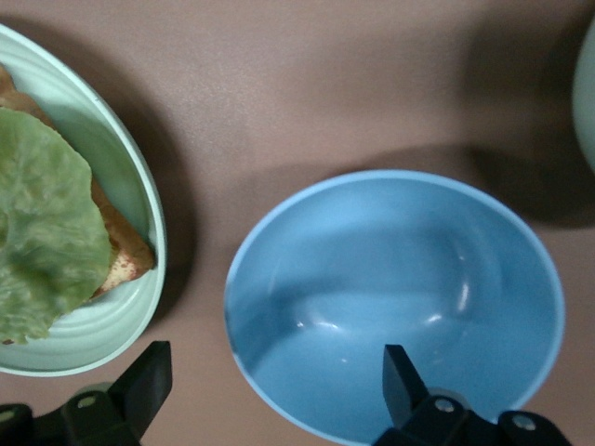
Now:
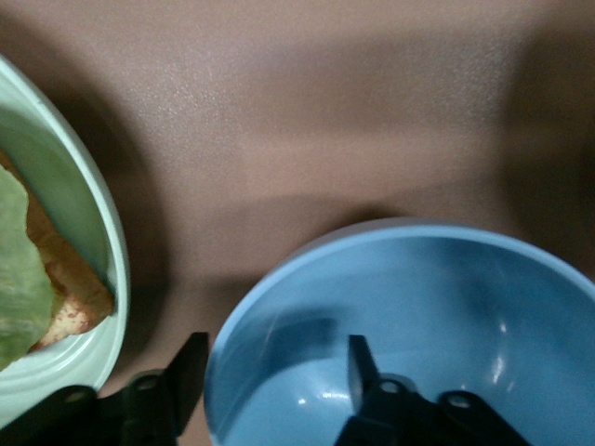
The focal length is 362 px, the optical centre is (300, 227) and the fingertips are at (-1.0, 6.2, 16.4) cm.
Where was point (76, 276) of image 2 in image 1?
[126, 235]
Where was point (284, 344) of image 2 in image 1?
[289, 288]
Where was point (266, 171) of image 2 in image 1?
[269, 145]
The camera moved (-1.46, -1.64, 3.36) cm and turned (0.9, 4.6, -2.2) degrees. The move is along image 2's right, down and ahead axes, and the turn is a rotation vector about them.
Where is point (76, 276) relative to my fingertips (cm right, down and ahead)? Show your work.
Match in image 1: (126, 235)
Lens distortion: small
Corrected for the turn = (126, 235) rotated by (-0.9, -4.6, 2.2) degrees = (88, 234)
Shift in y = 234 − 276 = -42 px
Pixels from centre = 234 − 227 = 7 px
Depth = (focal length × move down − pixels from centre × move ahead) ÷ shift = (362 × (-1.64) − 7 × 3.36) ÷ (-42) = (-593.68 − 23.52) ÷ (-42) = -617.2 ÷ (-42) = 14.7 cm
Right of the camera = (x − centre x) × depth ÷ focal length = (76 − 300) × 14.7 ÷ 362 = -9.1 cm
Down from the camera = (y − centre y) × depth ÷ focal length = (276 − 227) × 14.7 ÷ 362 = 2.0 cm
From the fingertips = (right, down, depth) − fingertips = (-9.1, 2.0, 14.7) − (-1.0, 6.2, 16.4) = (-8.1, -4.2, -1.7) cm
Between the fingers? no
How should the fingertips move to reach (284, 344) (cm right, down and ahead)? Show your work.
Match in image 1: (289, 288)
Lens distortion: small
Corrected for the turn = (289, 288) rotated by (-0.9, -4.6, 2.2) degrees = (257, 293)
Shift in y = 293 − 344 = -51 px
Pixels from centre = 293 − 227 = 66 px
Depth = (focal length × move down − pixels from centre × move ahead) ÷ shift = (362 × (-1.64) − 66 × 3.36) ÷ (-51) = (-593.68 − 221.76) ÷ (-51) = -815.44 ÷ (-51) = 16.0 cm
Right of the camera = (x − centre x) × depth ÷ focal length = (284 − 300) × 16.0 ÷ 362 = -0.7 cm
Down from the camera = (y − centre y) × depth ÷ focal length = (344 − 227) × 16.0 ÷ 362 = 5.2 cm
From the fingertips = (right, down, depth) − fingertips = (-0.7, 5.2, 16.0) − (-1.0, 6.2, 16.4) = (0.3, -1.0, -0.4) cm
Between the fingers? maybe
